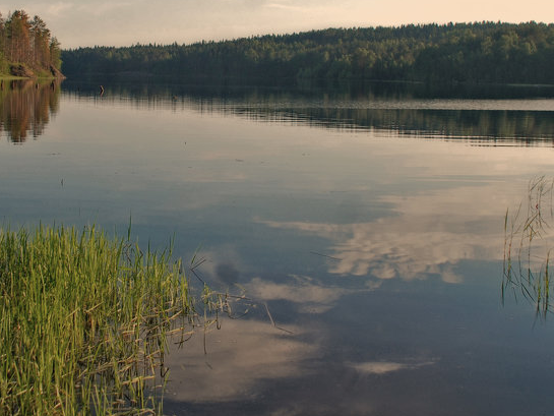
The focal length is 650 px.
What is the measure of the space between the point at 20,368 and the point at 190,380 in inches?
101

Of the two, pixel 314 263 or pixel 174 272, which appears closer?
pixel 174 272

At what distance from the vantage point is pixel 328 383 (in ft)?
33.0

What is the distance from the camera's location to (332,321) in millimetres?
12448

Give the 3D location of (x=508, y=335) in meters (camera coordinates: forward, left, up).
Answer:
(12.52, -4.00, -2.17)

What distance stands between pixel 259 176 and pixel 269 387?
1850 centimetres

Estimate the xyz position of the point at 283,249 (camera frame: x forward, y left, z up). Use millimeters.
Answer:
(16817, -103, -1014)

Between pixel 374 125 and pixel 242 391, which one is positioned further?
pixel 374 125

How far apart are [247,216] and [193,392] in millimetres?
11206

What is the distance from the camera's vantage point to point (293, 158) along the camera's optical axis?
3360 centimetres

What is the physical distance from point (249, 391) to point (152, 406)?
1.49 metres

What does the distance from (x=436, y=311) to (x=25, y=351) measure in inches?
315

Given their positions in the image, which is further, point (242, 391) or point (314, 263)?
point (314, 263)

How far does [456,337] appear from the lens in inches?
482

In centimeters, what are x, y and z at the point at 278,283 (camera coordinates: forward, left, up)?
(1433, 3, -157)

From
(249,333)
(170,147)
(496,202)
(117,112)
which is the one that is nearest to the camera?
(249,333)

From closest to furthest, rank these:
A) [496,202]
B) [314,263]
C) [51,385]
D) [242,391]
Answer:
[51,385] < [242,391] < [314,263] < [496,202]

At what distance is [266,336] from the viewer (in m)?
11.5

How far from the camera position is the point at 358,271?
616 inches

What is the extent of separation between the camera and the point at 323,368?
10521 millimetres

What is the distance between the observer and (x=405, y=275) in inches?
616

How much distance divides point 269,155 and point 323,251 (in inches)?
722

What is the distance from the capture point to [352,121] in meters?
57.2
